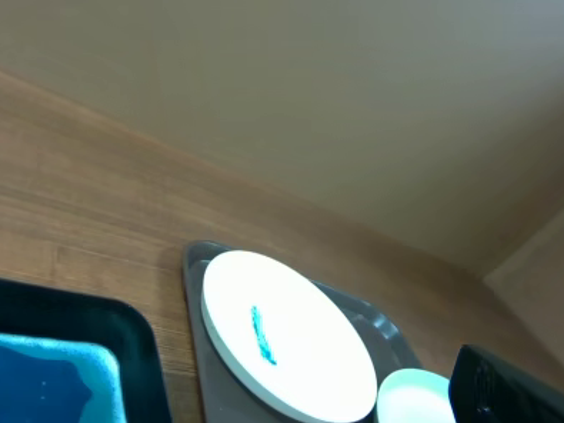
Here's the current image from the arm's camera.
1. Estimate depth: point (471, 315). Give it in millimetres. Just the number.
823
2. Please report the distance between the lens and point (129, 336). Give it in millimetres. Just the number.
282
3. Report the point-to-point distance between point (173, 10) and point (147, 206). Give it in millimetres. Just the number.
235
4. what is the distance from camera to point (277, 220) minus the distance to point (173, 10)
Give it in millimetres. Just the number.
114
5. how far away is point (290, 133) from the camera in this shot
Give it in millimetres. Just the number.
683
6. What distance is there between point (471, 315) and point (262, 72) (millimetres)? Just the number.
538
